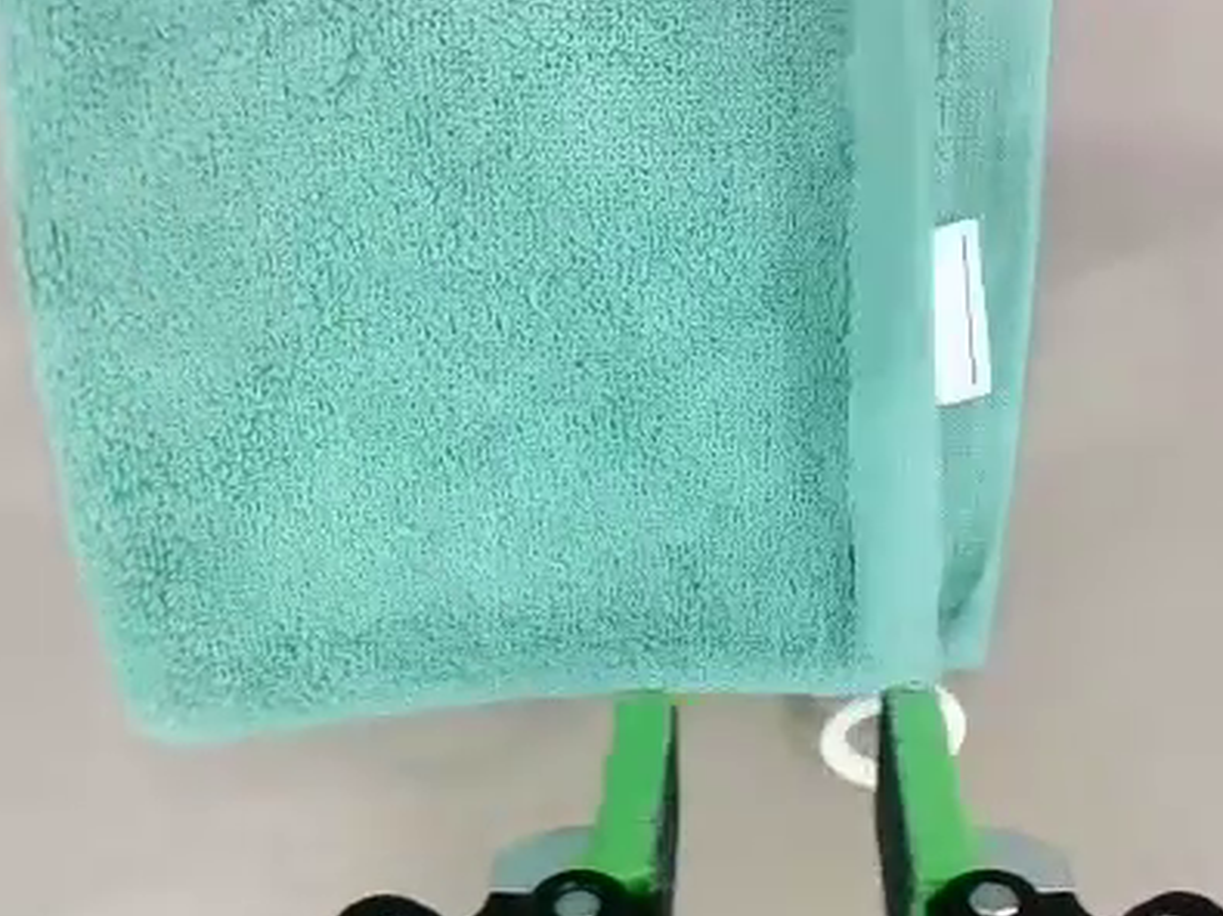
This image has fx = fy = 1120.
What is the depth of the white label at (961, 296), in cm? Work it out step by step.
Real size: about 3.2 cm
Endpoints: (961, 221), (961, 400)
Size in pixels = 400 - 221 = 179 px
Depth = focal length * real size / size in pixels = 1120 * 3.2 / 179 = 20.0 cm
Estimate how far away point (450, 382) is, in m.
0.187
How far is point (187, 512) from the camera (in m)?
0.190
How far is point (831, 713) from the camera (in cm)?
22.4
